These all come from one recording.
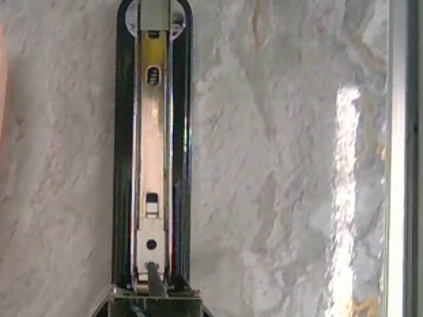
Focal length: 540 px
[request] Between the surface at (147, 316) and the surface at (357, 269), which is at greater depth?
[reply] The surface at (357, 269)
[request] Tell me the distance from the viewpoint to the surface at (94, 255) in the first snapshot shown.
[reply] 227 millimetres
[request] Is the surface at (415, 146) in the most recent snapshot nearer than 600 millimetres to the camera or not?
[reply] Yes
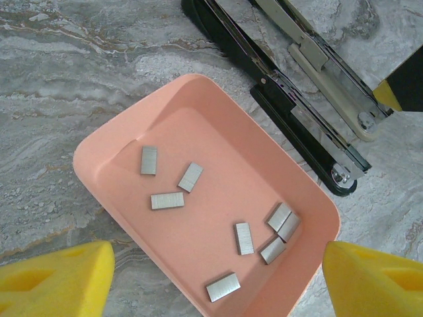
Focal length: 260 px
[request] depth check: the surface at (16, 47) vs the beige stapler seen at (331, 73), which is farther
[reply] The beige stapler seen at (331, 73)
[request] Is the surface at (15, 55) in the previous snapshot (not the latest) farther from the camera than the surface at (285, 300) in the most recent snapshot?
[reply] Yes
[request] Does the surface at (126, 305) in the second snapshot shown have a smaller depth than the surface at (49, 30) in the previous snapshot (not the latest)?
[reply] Yes
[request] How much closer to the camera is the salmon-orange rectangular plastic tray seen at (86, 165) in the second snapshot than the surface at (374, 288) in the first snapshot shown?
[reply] 45 millimetres
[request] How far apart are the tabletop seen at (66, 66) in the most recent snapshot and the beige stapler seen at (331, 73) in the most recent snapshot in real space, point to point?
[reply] 285 millimetres
